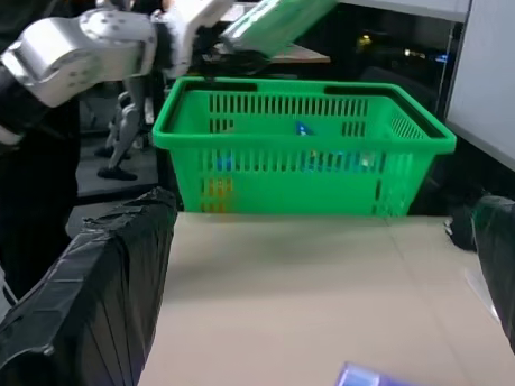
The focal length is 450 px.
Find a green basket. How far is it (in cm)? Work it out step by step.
Location: (242, 156)
Endpoints: (154, 143), (451, 151)
Span in the image = sqrt((451 - 154)^2 + (151 - 143)^2) = 297 px
Physical span ≈ 39.0 cm
Depth = focal length * physical span / span in the image = 450 * 39.0 / 297 = 59.1 cm
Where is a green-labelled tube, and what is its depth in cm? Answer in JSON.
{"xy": [269, 27], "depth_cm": 43.3}
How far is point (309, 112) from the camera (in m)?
0.824
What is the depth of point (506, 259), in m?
0.088
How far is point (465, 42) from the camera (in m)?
1.137
